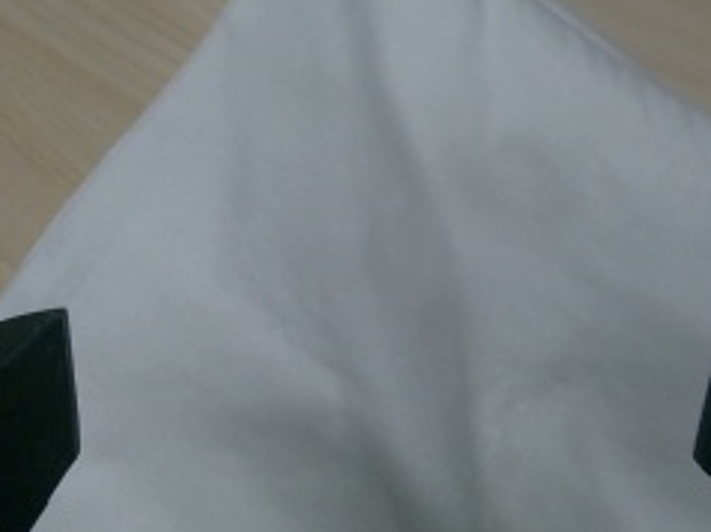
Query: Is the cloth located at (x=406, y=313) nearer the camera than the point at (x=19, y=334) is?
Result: no
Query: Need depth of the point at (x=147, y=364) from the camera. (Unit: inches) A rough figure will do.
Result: 6 inches or so.
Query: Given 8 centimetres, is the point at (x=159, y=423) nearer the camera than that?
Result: no
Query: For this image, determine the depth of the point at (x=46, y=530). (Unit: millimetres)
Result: It's about 133 millimetres away.
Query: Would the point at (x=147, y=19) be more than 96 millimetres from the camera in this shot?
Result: yes
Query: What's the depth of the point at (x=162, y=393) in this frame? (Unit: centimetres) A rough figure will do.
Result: Looks like 14 centimetres.
